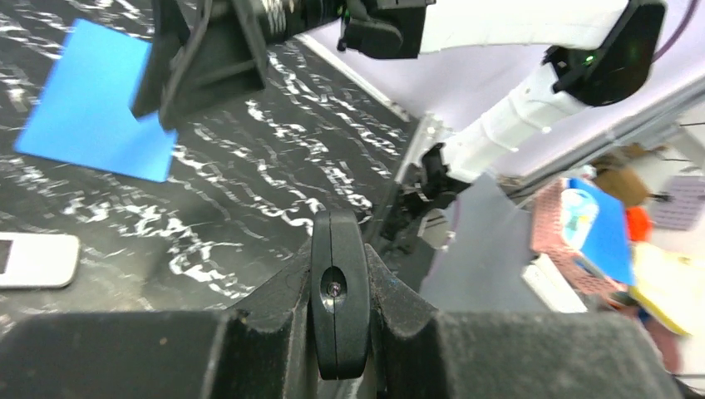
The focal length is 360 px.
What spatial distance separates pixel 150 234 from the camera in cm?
44.3

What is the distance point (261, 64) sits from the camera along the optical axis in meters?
0.277

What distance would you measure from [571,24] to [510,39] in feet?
0.178

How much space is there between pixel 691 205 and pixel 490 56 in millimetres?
2332

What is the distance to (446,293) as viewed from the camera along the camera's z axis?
0.639 meters

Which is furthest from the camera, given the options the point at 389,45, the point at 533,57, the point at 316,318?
the point at 533,57

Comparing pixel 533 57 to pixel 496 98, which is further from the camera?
pixel 496 98

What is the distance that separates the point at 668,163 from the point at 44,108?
3112 mm

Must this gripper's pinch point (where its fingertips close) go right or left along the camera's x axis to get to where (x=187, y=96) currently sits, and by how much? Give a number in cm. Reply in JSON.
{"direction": "left", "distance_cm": 11.0}

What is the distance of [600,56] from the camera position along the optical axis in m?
0.352

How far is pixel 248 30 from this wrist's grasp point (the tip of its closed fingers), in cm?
18.7

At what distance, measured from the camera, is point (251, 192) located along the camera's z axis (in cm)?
53.9

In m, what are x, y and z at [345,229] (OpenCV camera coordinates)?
(0.000, 0.007, 0.098)

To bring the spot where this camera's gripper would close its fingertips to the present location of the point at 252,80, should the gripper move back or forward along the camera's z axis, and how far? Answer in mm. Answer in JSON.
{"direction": "forward", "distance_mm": 128}

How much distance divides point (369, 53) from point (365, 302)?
30.1 centimetres

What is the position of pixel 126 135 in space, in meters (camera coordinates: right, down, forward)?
(-0.296, -0.092, 0.480)

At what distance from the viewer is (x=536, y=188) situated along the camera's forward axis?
0.859 m

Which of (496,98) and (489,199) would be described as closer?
(496,98)

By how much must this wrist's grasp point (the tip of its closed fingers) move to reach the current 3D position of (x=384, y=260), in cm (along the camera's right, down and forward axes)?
(6.7, 7.9, 45.2)

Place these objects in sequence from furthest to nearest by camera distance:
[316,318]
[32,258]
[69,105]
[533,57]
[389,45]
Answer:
[533,57]
[69,105]
[32,258]
[389,45]
[316,318]

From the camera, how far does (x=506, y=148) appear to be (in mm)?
499

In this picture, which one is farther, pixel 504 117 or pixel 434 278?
pixel 434 278

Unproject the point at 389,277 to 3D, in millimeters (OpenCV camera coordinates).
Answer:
(12, 21, 102)

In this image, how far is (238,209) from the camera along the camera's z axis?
51.6 centimetres

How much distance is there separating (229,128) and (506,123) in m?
0.410

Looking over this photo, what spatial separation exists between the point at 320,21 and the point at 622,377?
353 mm

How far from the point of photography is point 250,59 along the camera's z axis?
26.9 cm
